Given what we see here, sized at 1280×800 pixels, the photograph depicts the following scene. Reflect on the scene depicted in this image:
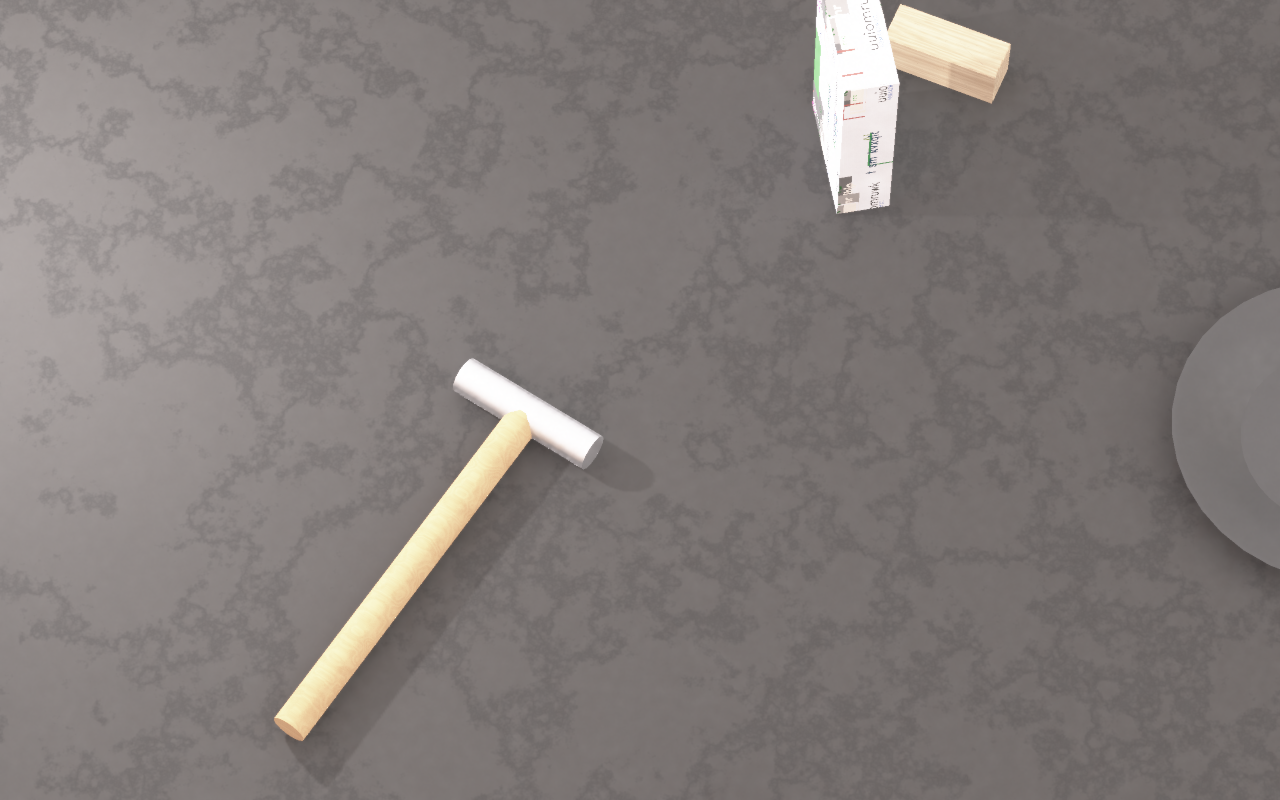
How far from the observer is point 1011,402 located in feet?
9.845

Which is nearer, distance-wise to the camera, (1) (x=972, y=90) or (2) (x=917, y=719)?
(2) (x=917, y=719)

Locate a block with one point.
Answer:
(948, 53)

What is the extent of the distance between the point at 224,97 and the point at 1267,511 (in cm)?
81.4

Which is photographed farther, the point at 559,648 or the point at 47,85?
the point at 47,85

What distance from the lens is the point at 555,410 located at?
2977mm

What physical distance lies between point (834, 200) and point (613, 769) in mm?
464

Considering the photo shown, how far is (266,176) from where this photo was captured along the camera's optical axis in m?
3.088

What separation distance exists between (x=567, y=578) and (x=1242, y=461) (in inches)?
18.84

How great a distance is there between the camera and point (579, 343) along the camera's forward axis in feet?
9.927

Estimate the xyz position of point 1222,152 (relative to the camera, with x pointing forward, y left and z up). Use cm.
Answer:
(308.7, -42.2, 17.9)

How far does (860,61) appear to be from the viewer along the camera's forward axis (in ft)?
9.583

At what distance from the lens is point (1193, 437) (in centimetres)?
296.9

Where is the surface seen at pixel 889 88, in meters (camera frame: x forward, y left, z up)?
(2.918, -0.171, 0.213)

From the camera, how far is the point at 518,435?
2968 mm

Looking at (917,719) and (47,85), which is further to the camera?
(47,85)

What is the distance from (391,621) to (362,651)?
0.103 feet

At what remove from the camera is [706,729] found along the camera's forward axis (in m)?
2.895
